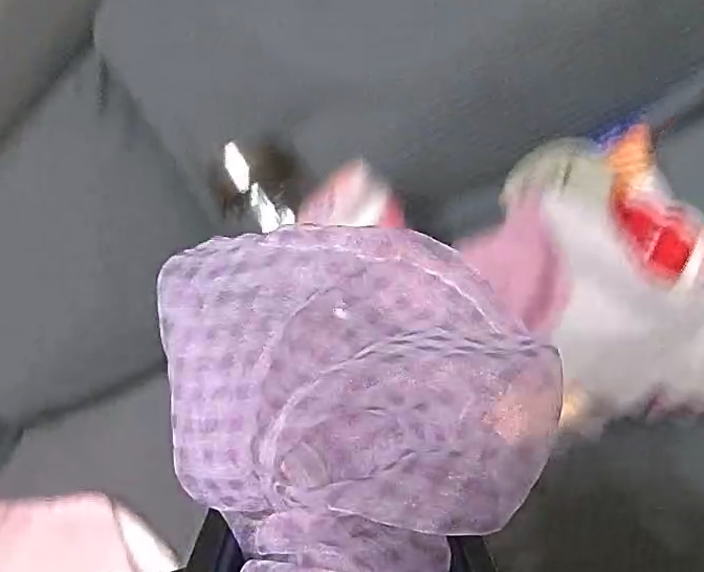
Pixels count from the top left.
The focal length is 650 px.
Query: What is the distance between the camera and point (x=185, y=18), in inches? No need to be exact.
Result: Its depth is about 19 inches.
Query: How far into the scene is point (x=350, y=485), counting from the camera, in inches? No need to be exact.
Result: That's 4 inches.
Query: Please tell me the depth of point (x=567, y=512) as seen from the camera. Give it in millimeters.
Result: It's roughly 256 millimeters from the lens.
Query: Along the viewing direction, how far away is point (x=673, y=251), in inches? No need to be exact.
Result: It's 10 inches away.
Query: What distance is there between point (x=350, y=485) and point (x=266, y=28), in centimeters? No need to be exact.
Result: Approximately 43 centimeters.
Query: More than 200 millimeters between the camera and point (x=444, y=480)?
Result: No
